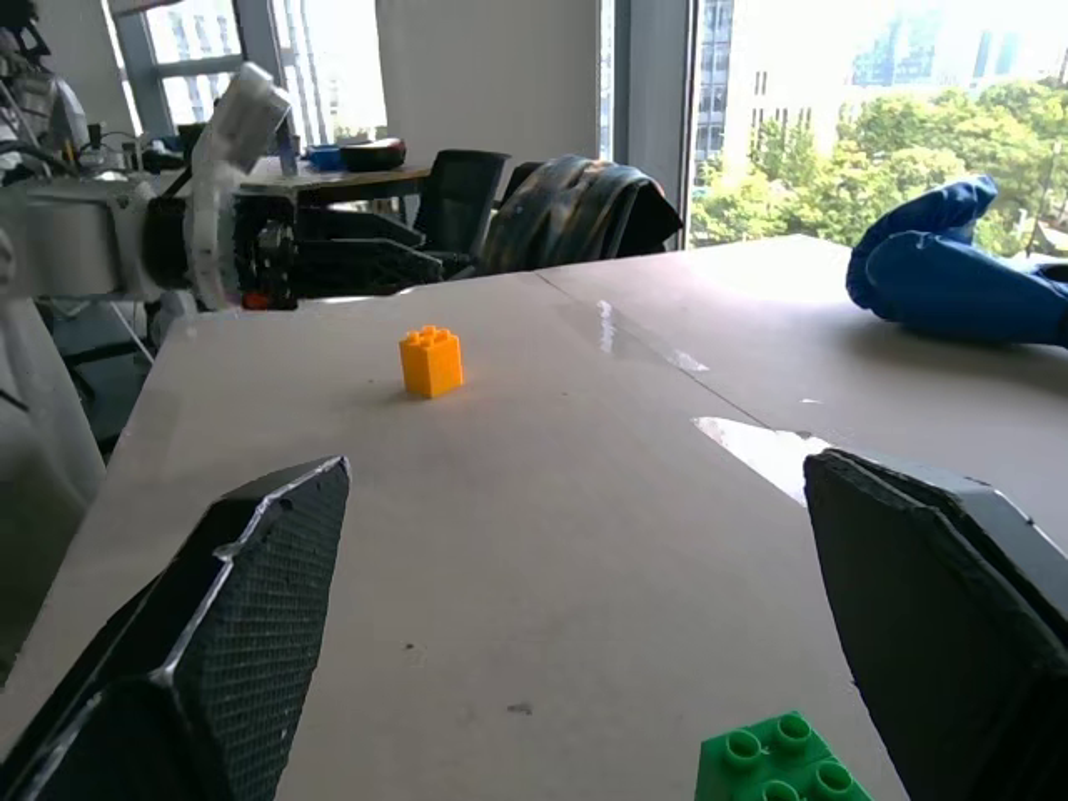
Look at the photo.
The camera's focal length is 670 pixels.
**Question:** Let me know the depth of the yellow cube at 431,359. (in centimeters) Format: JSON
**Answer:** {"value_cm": 46.8}

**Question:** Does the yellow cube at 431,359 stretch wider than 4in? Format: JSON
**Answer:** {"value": false}

